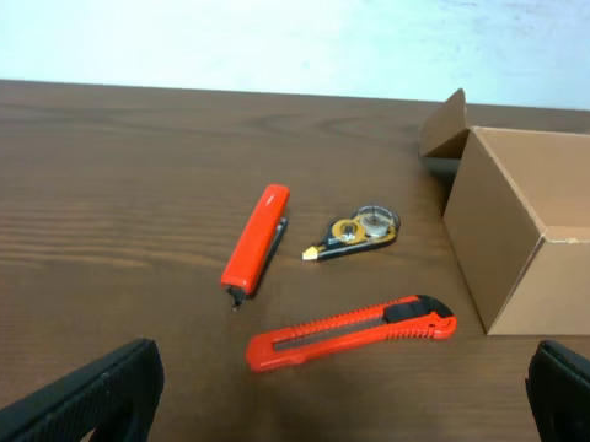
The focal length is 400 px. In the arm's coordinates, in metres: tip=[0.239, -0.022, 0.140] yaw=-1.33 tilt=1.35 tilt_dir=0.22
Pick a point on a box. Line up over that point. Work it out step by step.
Box: pixel (589, 214)
Spot straight below the gripper: below the picture
Gap right in the picture ≈ 0.258 m
Gap up in the picture ≈ 0.259 m
Picture right, in the arm's axes = (cos(yaw), sin(yaw)) = (cos(-1.33), sin(-1.33)) = (0.238, -0.971)
Picture up, in the arm's axes = (-sin(yaw), cos(yaw)) = (0.971, 0.238)
Move = gap right × picture right + gap up × picture up = 0.258 × (0.238, -0.971) + 0.259 × (0.971, 0.238) = (0.313, -0.189) m
Goal = tip + move = (0.239, -0.022) + (0.313, -0.189) = (0.552, -0.211) m
Length of the move = √(0.313² + (-0.189)²) = 0.366 m
Lined up already (within 0.02 m)? 0.366 ≥ 0.02, so no
